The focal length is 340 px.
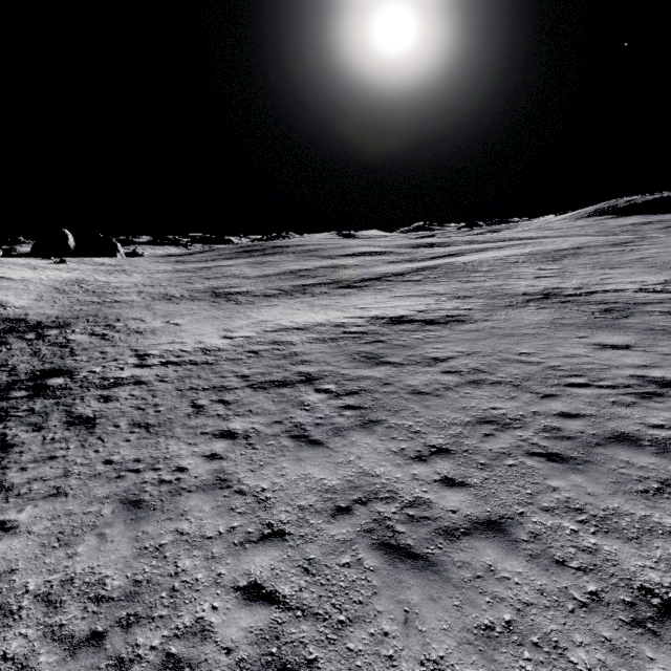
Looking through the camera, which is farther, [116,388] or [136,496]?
[116,388]

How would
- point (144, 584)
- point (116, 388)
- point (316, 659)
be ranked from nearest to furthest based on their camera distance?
point (316, 659)
point (144, 584)
point (116, 388)

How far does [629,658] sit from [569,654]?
640 millimetres

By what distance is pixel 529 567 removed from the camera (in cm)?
508

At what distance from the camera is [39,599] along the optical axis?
18.1 ft

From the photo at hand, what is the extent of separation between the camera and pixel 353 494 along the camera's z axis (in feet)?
22.7

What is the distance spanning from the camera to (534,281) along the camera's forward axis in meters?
24.3

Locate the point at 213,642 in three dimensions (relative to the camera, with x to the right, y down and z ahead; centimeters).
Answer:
(-168, 422, 462)

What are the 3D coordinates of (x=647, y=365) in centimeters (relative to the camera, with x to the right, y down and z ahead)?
(968, 93, 1041)

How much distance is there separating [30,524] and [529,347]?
52.0ft

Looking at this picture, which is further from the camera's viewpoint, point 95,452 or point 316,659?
point 95,452

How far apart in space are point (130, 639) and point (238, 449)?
441cm

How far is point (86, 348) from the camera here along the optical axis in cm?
2136

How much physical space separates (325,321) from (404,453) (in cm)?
1520

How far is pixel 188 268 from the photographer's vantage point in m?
70.2

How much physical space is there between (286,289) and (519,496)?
34.0 m

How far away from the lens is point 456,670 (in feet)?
13.2

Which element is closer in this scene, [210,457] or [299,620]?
[299,620]

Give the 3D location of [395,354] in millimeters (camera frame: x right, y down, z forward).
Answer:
(2646, 851, 14727)

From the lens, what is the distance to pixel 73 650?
185 inches

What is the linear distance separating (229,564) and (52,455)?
7.54m

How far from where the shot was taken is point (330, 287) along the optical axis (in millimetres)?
36094

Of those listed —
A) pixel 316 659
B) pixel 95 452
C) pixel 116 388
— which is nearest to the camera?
pixel 316 659
